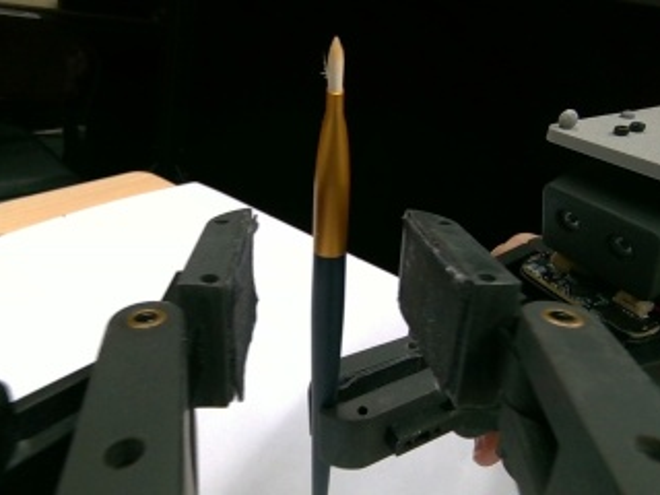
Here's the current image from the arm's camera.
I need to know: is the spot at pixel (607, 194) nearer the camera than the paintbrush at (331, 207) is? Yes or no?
no
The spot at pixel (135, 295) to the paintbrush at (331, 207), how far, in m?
Around 0.323 m, point to point.
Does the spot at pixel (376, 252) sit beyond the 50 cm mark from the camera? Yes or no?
yes
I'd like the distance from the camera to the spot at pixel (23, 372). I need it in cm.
27.4 cm from the camera.
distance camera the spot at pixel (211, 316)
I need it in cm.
It's roughly 7.7 cm from the lens.
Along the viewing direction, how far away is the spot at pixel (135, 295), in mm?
The camera is 365 mm from the spot at pixel (135, 295).
